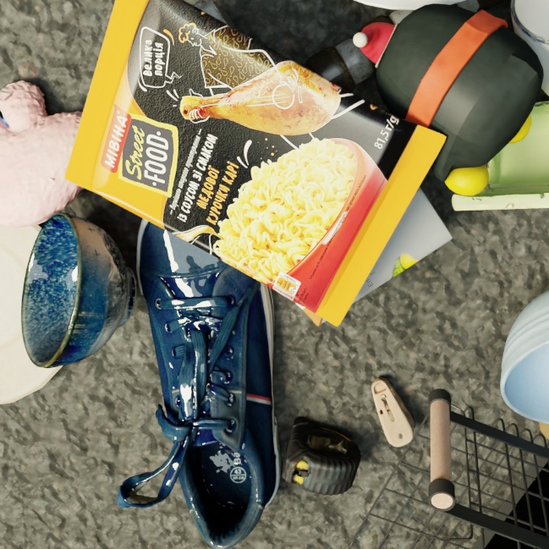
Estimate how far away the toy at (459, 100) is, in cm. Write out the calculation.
Opposite edges: (381, 21), (485, 171)
Physical span ≈ 11.8 cm
Apparent span = √((485 − 381)² + (171 − 21)²) = 183 px
Focal length ≈ 780 px
Distance from the camera = focal length × physical span ÷ apparent span = 780 × 11.8 ÷ 183 = 50.3 cm
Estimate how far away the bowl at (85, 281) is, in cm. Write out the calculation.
Opposite edges: (62, 213), (62, 365)
Physical span ≈ 11.5 cm
Apparent span = 365 − 213 = 152 px
Distance from the camera = focal length × physical span ÷ apparent span = 780 × 11.5 ÷ 152 = 59.0 cm
